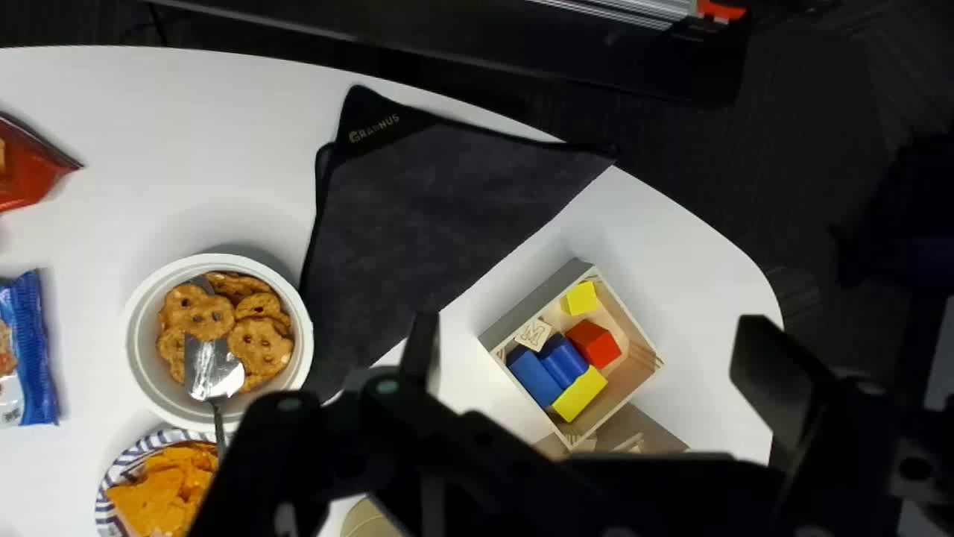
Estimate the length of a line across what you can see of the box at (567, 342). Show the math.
Real size: about 14.6 cm
Edge pixels: (528, 294), (621, 407)
Apparent size = sqrt((621 - 528)^2 + (407 - 294)^2) = 146 px
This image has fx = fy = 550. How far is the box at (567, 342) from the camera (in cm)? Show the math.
Distance from the camera = focal length * real size / apparent size = 550 * 14.6 / 146 = 55.0 cm
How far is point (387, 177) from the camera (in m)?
0.530
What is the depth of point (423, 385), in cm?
12.0
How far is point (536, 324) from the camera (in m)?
0.548
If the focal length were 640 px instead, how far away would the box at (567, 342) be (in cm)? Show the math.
Distance from the camera = focal length * real size / apparent size = 640 * 14.6 / 146 = 64.0 cm
